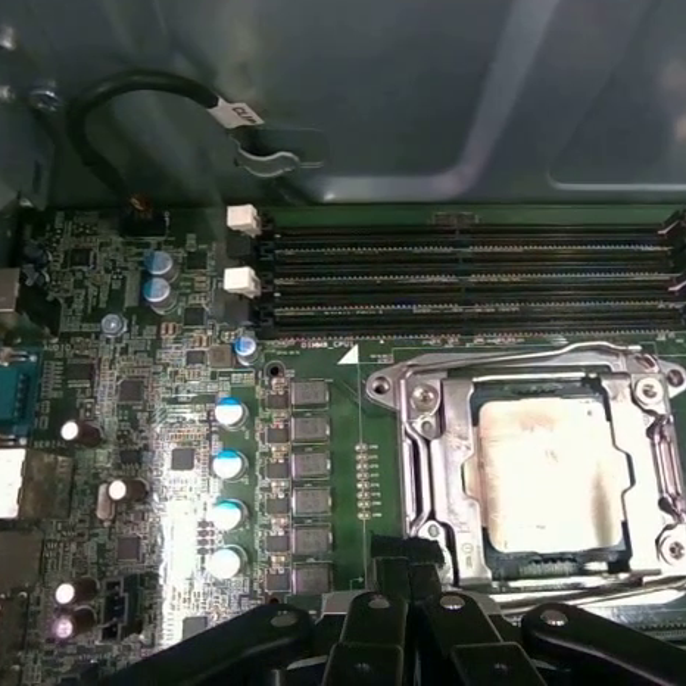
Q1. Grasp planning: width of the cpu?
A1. 0.047m

